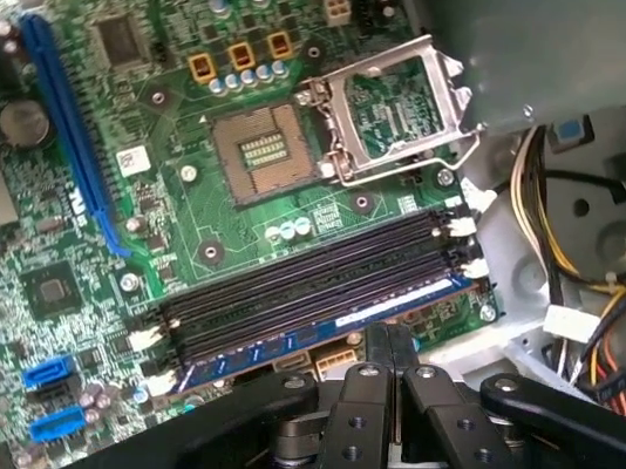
object width the square processor socket at column 262, row 145 ... 4.0 cm
camera depth of the square processor socket at column 262, row 145 ... 21.8 cm
